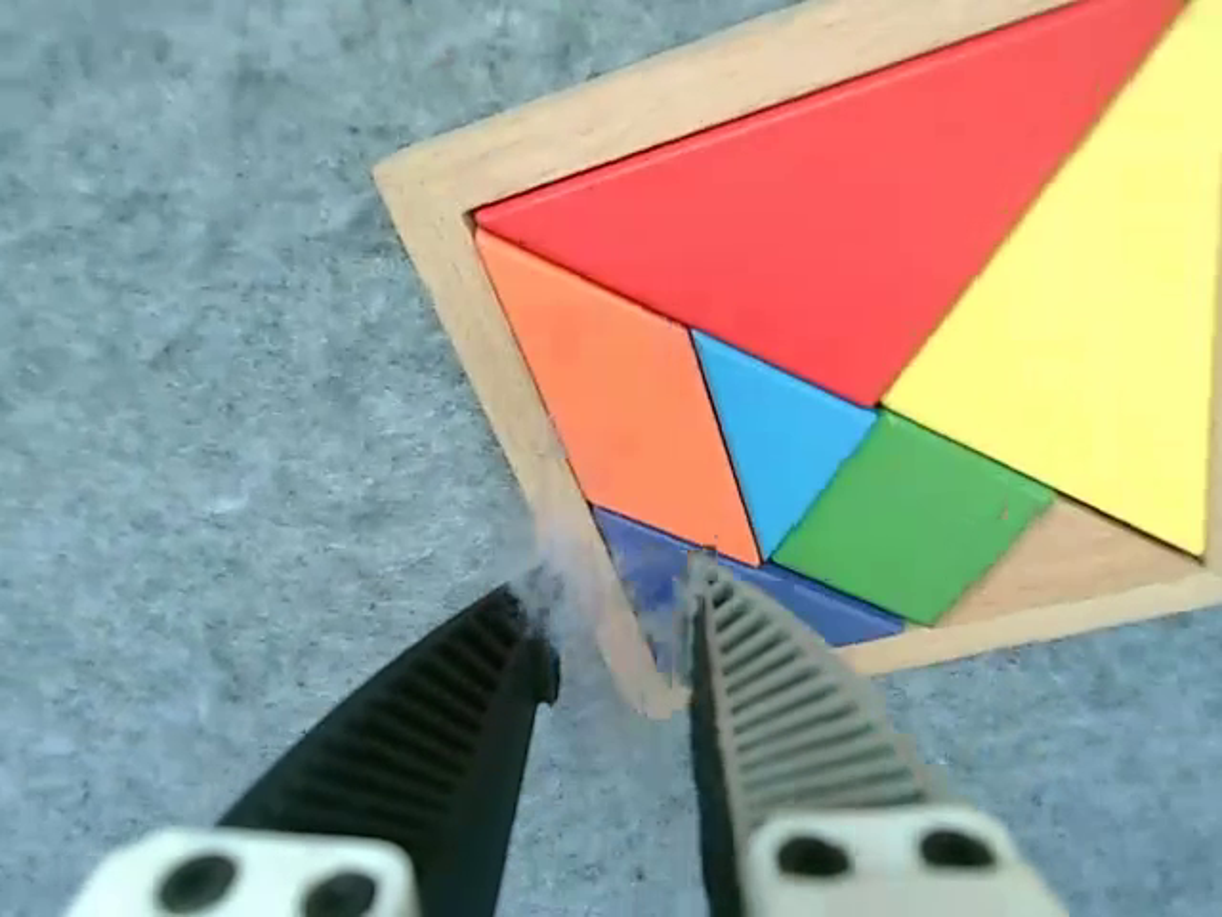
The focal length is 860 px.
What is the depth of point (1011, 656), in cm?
17.7
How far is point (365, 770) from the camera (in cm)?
8.9
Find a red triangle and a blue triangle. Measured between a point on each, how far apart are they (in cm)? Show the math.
Red triangle: pixel (812, 230), depth ≈ 12.2 cm
Blue triangle: pixel (787, 430), depth ≈ 14.0 cm
Gap across the image ≈ 2.8 cm
Depth gap = 14.0 − 12.2 = 1.8 cm
Straight-line distance = √(gap across the image² + depth gap²) = √(2.8² + 1.8²) = 3.3 cm
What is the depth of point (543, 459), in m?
0.146
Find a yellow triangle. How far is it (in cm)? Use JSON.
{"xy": [1066, 367], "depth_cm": 13.2}
